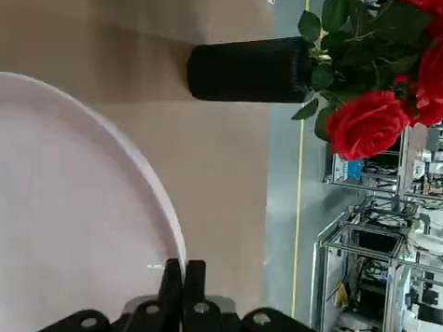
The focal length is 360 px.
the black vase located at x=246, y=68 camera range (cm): 52.7
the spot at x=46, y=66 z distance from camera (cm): 38.4
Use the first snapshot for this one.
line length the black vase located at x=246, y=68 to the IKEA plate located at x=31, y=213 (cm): 41.0
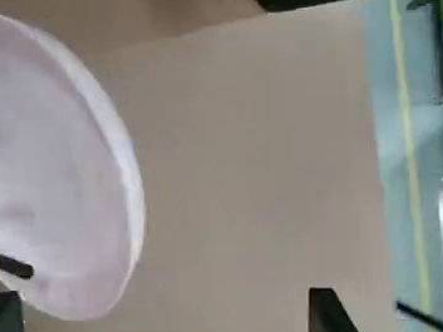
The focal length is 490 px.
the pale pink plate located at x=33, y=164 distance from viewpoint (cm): 28.8
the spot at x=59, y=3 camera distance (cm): 39.1
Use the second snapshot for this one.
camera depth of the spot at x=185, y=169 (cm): 51.2
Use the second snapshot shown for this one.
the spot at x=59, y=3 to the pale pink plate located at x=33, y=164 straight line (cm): 17.2
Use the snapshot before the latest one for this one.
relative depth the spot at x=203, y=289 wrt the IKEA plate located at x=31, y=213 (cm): -5.1
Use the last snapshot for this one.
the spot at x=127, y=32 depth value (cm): 44.5
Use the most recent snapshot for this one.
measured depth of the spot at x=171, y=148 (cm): 49.6
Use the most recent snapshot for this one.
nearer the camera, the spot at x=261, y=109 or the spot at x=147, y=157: spot at x=147, y=157
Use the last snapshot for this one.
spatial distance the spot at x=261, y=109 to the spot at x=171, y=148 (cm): 15.8
